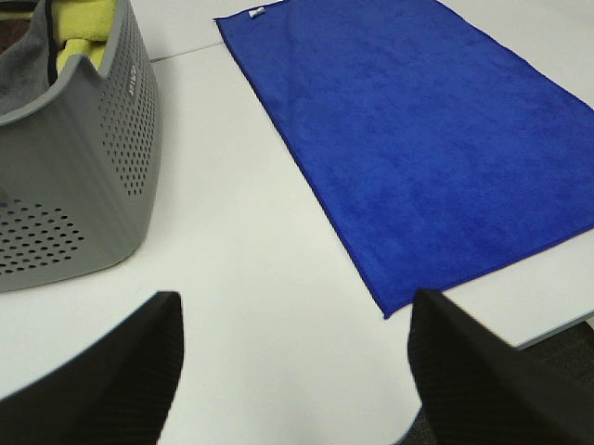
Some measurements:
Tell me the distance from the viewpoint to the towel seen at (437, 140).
Around 51.7 cm.
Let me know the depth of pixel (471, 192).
Around 46.4 cm.
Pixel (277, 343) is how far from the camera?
Around 38.0 cm.
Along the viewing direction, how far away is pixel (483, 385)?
Around 8.1 cm.
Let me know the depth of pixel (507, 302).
Around 38.5 cm.
